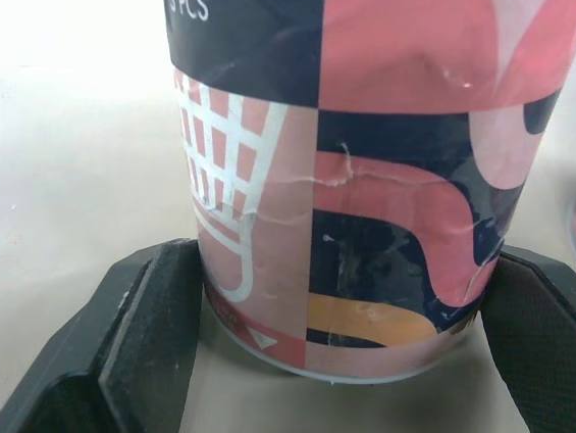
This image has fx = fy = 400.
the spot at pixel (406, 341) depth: 2.8 inches
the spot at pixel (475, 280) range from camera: 2.8 inches
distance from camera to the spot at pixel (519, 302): 2.9 inches
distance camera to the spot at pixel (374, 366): 2.9 inches
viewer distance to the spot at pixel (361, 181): 2.2 inches
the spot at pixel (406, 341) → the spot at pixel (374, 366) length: 0.3 inches
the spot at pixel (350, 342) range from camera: 2.7 inches
